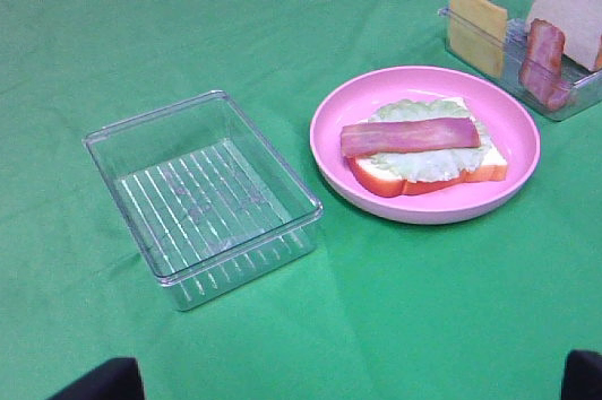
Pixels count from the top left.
How long is the bacon strip at (x=449, y=132) please?
Approx. 4.9 inches

How far is the bacon strip at (x=449, y=132) from me, looking through this camera?
Approx. 20.1 inches

